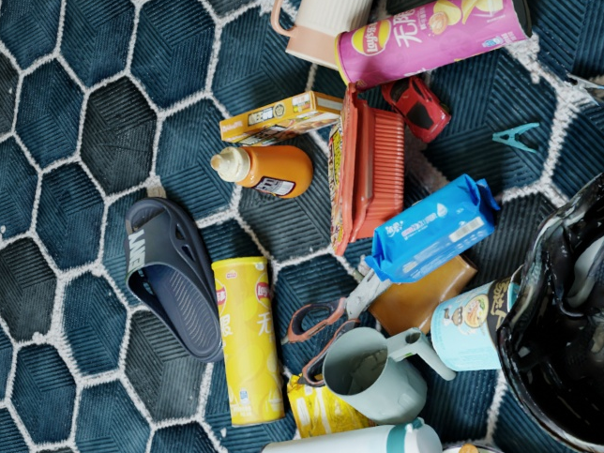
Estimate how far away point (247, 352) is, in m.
1.076
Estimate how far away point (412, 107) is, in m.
0.984
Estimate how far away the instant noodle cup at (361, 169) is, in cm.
96.4
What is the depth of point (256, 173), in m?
1.012
